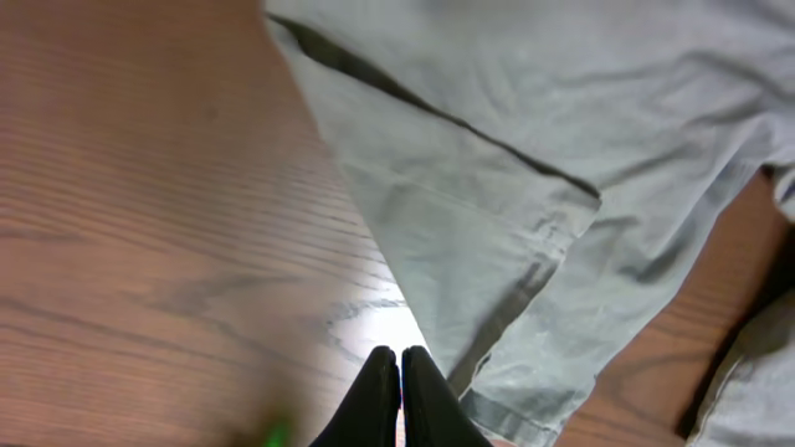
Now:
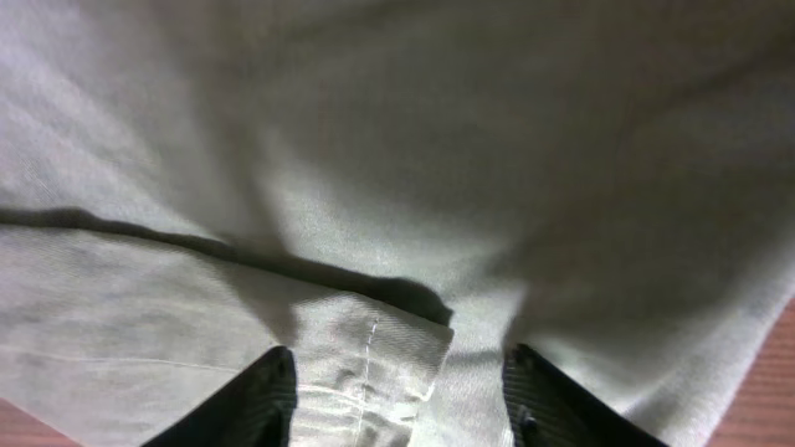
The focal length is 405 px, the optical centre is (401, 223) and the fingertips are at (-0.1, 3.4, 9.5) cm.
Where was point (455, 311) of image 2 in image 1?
[602, 194]
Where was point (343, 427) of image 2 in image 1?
[518, 262]
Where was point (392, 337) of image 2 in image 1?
[575, 203]
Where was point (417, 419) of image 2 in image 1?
[566, 252]
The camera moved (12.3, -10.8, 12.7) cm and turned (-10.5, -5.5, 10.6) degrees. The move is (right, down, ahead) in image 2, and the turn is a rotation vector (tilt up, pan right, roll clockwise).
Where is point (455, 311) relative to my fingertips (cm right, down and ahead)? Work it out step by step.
In image 1: (602, 194)
Lens distortion: small
Without the rotation = (602, 194) rotated by (10.5, 5.5, -10.6) degrees = (645, 70)
Disparity in y = 70 - 311 = -241 px
Pixels from centre = 70 - 223 = -153 px
Depth = (focal length * move down - pixels from centre * move ahead) / disparity = (405 * (-10.8) - (-153) * 12.7) / (-241) = (-4374 - (-1943.1)) / (-241) = -2430.9 / (-241) = 10.1 cm
Right of the camera = (x - centre x) * depth / focal length = (455 - 401) * 10.1 / 405 = 1.3 cm
Down from the camera = (y - centre y) * depth / focal length = (311 - 223) * 10.1 / 405 = 2.2 cm
Offset = (right, down, depth) - fingertips = (1.3, 2.2, 10.1) - (-0.1, 3.4, 9.5) = (1.4, -1.2, 0.6) cm
Would the fingertips close on that exact spot? maybe
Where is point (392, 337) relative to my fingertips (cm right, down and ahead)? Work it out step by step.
In image 1: (575, 203)
Lens distortion: small
Without the rotation = (575, 203) rotated by (10.5, 5.5, -10.6) degrees = (616, 86)
Disparity in y = 86 - 337 = -251 px
Pixels from centre = 86 - 223 = -137 px
Depth = (focal length * move down - pixels from centre * move ahead) / disparity = (405 * (-10.8) - (-137) * 12.7) / (-251) = (-4374 - (-1739.9)) / (-251) = -2634.1 / (-251) = 10.5 cm
Right of the camera = (x - centre x) * depth / focal length = (392 - 401) * 10.5 / 405 = -0.2 cm
Down from the camera = (y - centre y) * depth / focal length = (337 - 223) * 10.5 / 405 = 3.0 cm
Offset = (right, down, depth) - fingertips = (-0.2, 3.0, 10.5) - (-0.1, 3.4, 9.5) = (-0.1, -0.4, 1.0) cm
Would the fingertips close on that exact spot? maybe
